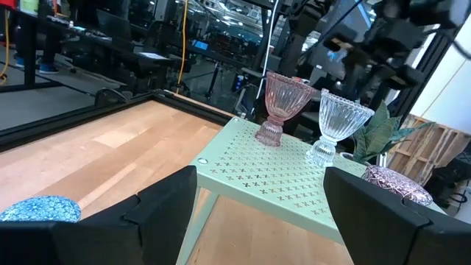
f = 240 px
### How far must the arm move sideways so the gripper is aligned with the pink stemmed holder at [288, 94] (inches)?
right by 2.1

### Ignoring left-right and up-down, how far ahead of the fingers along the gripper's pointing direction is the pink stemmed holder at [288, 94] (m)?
0.198

